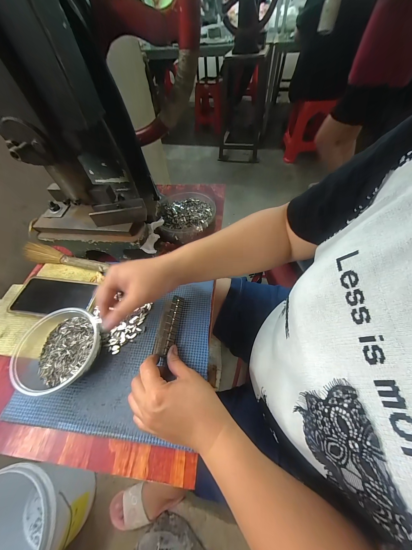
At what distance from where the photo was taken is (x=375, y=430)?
0.13m

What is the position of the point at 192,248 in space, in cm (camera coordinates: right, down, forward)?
(-1.9, -3.7, 27.3)

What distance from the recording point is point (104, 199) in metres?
0.34

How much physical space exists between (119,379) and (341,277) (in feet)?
1.02

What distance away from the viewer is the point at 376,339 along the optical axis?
0.15 metres

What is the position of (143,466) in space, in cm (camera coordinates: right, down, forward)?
(-7.7, 23.5, 23.7)

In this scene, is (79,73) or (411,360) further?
(79,73)

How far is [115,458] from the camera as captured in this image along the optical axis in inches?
9.52

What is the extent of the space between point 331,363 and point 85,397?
31.5 centimetres

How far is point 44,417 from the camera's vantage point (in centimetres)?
26.4

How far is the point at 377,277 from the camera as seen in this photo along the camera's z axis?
0.16 meters

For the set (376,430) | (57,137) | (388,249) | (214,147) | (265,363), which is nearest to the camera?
(376,430)

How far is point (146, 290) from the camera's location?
9.27 inches

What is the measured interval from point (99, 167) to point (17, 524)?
3.736ft

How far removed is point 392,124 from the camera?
1824 mm

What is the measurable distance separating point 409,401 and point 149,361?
23.7cm

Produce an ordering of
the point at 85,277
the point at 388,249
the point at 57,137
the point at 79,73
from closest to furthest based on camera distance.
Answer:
the point at 388,249, the point at 79,73, the point at 57,137, the point at 85,277

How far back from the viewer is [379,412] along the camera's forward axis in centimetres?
13.5

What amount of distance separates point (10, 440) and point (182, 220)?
434 millimetres

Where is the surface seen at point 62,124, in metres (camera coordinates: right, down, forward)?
(-0.184, -0.193, 0.247)

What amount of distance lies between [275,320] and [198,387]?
0.21 meters

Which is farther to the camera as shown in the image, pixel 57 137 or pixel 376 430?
pixel 57 137

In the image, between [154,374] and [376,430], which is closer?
[376,430]
